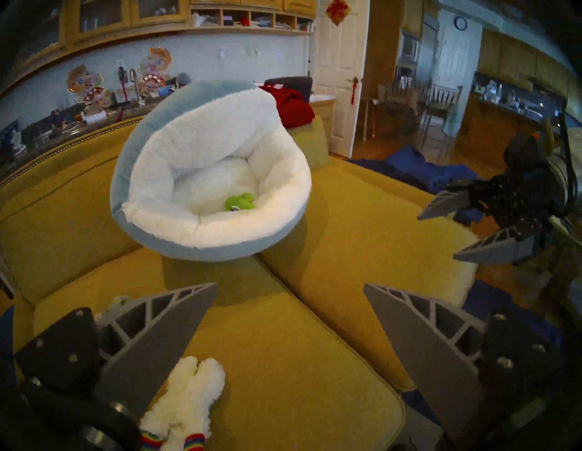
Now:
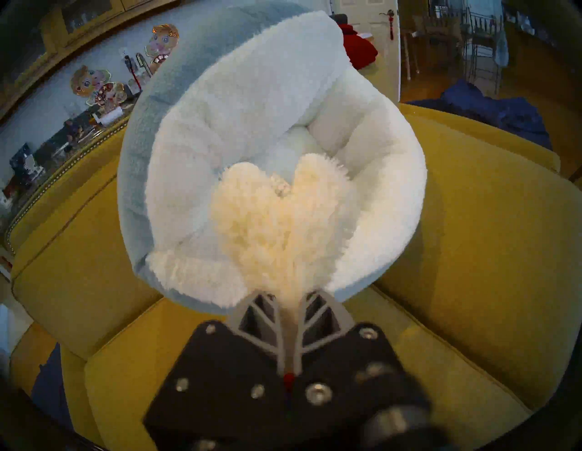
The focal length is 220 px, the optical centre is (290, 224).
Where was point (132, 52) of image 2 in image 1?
[127, 66]
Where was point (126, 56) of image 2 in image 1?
[120, 67]
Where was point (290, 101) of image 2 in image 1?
[224, 140]
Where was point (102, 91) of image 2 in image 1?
[92, 92]
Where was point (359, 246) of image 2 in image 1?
[247, 225]
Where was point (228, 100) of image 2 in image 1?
[185, 133]
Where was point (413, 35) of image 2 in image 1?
[374, 102]
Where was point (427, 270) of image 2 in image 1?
[302, 260]
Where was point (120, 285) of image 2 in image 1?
[82, 245]
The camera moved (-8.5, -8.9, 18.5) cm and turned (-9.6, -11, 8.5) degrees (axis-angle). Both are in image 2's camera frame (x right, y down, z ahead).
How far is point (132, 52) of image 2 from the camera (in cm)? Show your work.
Same point in image 1: (127, 66)
Lens distortion: too large to triangulate
Depth ~ 120.9 cm
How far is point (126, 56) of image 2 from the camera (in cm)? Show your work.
Same point in image 1: (120, 67)
Lens distortion: too large to triangulate
Depth ~ 118.8 cm
